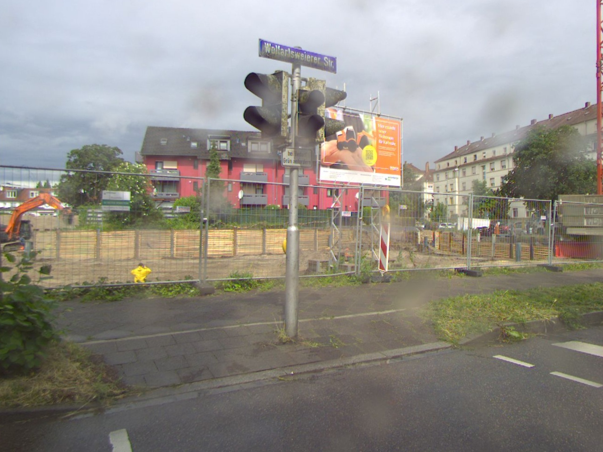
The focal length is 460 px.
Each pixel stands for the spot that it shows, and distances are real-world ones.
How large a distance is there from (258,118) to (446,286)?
542cm

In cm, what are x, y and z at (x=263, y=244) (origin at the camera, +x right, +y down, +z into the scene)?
(-384, 177, 4636)

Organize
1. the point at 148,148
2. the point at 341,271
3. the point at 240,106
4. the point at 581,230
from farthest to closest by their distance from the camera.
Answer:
1. the point at 148,148
2. the point at 581,230
3. the point at 341,271
4. the point at 240,106

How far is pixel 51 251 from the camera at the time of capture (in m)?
37.9

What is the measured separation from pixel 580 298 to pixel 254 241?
39.5m

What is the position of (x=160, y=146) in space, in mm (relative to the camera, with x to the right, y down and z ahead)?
(-18002, -9816, 59001)

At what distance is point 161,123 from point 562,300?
63.1 metres

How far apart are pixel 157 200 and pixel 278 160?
4776 cm

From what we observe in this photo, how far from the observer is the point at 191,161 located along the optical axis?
59795 mm

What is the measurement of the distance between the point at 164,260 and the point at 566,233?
88.9 ft

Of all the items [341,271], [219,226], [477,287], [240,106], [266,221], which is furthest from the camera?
[266,221]

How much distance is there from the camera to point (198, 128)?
64.4m

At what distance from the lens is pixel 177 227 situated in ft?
139

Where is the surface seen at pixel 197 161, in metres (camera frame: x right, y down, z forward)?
(-13.32, -8.02, 58.91)

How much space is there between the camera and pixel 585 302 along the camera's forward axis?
749 centimetres

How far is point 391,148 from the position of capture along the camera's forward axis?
44.9 feet

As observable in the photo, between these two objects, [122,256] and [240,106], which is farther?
[122,256]

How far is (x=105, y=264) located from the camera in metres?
31.8

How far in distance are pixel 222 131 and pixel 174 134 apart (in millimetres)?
6983

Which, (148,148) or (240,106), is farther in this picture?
(148,148)

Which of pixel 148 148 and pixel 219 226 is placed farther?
pixel 148 148

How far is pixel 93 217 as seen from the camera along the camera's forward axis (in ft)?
154

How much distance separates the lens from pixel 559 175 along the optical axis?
3986 centimetres
